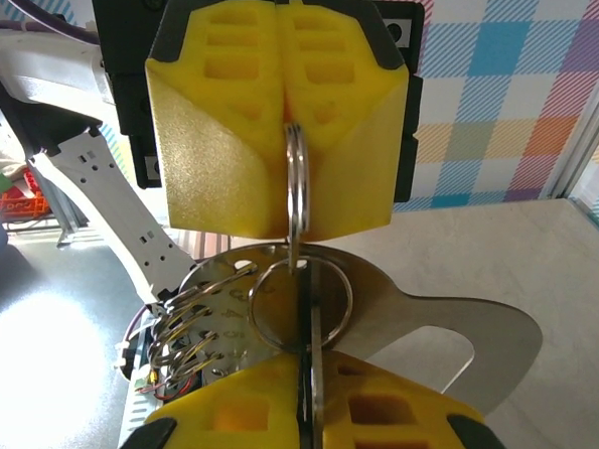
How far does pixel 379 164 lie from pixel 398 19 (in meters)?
0.083

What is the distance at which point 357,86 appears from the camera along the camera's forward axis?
0.071 meters

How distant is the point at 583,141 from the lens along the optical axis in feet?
2.581

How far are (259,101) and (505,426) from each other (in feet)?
1.852

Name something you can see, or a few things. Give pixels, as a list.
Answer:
- keyring (292, 184)

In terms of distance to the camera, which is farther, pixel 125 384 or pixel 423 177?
pixel 423 177

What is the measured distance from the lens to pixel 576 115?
766 millimetres

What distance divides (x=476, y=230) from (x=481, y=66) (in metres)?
0.295

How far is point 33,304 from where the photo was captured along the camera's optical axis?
0.624 m

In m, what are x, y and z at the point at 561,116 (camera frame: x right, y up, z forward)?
(0.512, 0.211, 0.761)

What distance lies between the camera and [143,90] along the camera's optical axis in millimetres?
123

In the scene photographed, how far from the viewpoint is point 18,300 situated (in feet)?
2.063

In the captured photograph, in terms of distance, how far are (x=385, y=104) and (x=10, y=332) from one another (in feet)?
2.316

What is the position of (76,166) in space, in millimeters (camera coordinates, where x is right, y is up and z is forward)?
(-226, 59, 401)

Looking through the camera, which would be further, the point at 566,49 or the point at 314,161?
the point at 566,49

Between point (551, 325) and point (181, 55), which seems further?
point (551, 325)

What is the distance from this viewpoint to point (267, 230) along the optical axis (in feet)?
0.206

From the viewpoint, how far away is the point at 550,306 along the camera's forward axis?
619mm
